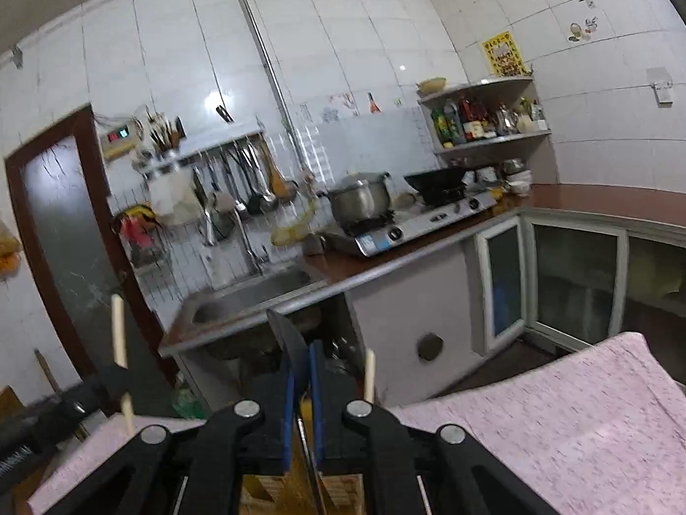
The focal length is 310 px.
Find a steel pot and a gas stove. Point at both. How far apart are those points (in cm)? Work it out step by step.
Steel pot: at (361, 196), depth ≈ 109.2 cm
Gas stove: at (418, 221), depth ≈ 104.0 cm
Gap across the image ≈ 22.5 cm
Depth gap = 109.2 − 104.0 = 5.2 cm
Total distance = √(gap across the image² + depth gap²) = √(22.5² + 5.2²) = 23.1 cm
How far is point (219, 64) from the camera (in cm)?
121.8
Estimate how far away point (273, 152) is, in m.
1.364
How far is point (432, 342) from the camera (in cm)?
114.2
